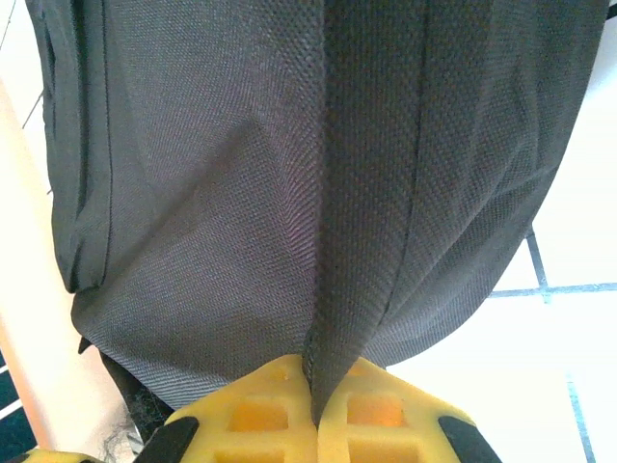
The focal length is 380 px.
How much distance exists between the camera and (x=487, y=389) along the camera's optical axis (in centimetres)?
19.9

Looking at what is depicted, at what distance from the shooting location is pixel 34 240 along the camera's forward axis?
0.572 meters

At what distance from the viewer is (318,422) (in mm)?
62

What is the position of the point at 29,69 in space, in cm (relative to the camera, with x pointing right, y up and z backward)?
(-35.4, 21.0, -47.9)

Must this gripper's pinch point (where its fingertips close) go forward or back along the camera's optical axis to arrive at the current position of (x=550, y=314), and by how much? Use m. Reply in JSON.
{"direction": "forward", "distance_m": 0.076}

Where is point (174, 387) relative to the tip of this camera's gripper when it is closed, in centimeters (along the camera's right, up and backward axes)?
(-6.2, -3.3, -7.5)

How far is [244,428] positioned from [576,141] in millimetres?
157

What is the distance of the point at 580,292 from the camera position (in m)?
0.160

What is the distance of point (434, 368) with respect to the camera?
0.710 feet

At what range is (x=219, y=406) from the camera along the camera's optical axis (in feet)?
0.217

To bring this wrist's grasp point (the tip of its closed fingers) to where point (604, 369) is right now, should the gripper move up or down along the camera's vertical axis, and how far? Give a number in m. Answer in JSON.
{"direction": "down", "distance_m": 0.023}

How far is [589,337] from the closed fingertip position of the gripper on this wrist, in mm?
138

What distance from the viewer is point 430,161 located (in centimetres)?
6.6

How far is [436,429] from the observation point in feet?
0.191

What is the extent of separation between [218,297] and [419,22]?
11.6cm

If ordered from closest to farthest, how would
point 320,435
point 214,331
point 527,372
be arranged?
point 320,435 < point 214,331 < point 527,372

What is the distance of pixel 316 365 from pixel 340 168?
3.7 centimetres

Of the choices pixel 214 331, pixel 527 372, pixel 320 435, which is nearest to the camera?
pixel 320 435

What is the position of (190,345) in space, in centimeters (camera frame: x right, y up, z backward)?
(-5.0, -4.7, -16.1)

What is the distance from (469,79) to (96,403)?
723 millimetres

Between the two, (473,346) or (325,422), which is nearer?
(325,422)

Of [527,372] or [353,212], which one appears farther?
[527,372]

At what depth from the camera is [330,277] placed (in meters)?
0.066

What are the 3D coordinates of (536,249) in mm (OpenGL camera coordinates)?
(100, -6, -166)

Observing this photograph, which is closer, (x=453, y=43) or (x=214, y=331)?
(x=453, y=43)

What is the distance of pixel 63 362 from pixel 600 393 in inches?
26.32

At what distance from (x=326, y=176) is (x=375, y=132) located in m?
0.010
